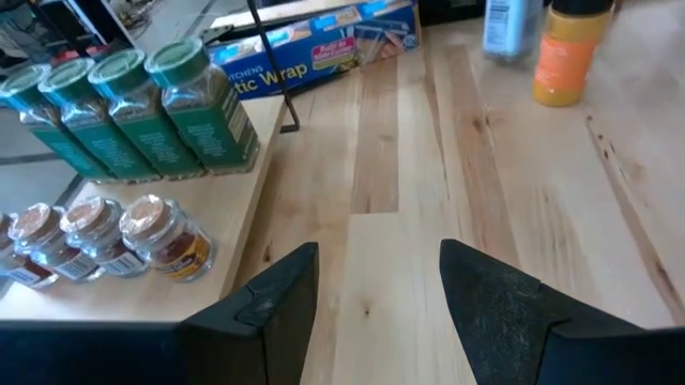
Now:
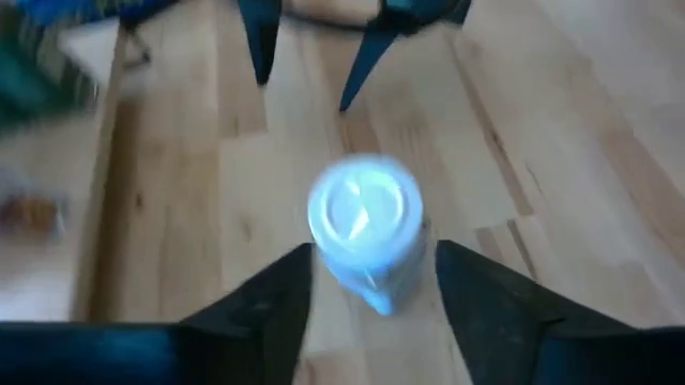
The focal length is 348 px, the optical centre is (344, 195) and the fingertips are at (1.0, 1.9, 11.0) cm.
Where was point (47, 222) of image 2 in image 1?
[202, 261]
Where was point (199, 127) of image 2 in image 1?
[333, 198]
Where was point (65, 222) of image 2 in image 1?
[213, 263]
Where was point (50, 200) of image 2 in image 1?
[209, 241]
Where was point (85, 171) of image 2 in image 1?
[237, 220]
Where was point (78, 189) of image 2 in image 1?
[229, 236]
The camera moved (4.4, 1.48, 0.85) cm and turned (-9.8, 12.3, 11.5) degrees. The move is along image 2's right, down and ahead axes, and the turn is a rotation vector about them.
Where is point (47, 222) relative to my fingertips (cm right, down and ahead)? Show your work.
In image 1: (202, 261)
Lens distortion: small
Without the rotation = (202, 261) rotated by (9.8, -12.3, -11.5) degrees = (123, 242)
Shift in x = 123 - 47 = 76 px
Pixels from centre = 123 - 344 = -221 px
Depth = (focal length * move right - pixels from centre * move ahead) / shift = (348 * 4.4 - (-221) * 0.85) / 76 = (1531.2 - (-187.85)) / 76 = 1719.05 / 76 = 22.6 cm
Right of the camera ~ -19.6 cm
Down from the camera ~ 1.8 cm
Offset = (right, down, depth) - fingertips = (-19.6, 1.8, 22.6) - (1.0, 1.9, 11.0) = (-20.6, -0.1, 11.6) cm
If I closed now, would that point be between the fingertips? no
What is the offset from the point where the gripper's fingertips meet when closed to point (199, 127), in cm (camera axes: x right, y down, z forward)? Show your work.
In image 1: (333, 198)
Lens distortion: small
Without the rotation = (333, 198) rotated by (9.8, -12.3, -11.5) degrees = (251, 147)
Shift in x = 251 - 199 = 52 px
Pixels from centre = 251 - 344 = -93 px
Depth = (focal length * move right - pixels from centre * move ahead) / shift = (348 * 4.4 - (-93) * 0.85) / 52 = (1531.2 - (-79.05)) / 52 = 1610.25 / 52 = 31.0 cm
Right of the camera = (x - centre x) * depth / focal length = (199 - 344) * 31.0 / 348 = -12.9 cm
Down from the camera = (y - centre y) * depth / focal length = (127 - 195) * 31.0 / 348 = -6.1 cm
Offset = (right, down, depth) - fingertips = (-12.9, -6.1, 31.0) - (1.0, 1.9, 11.0) = (-13.9, -8.0, 20.0) cm
If I closed now, would that point be between the fingertips? no
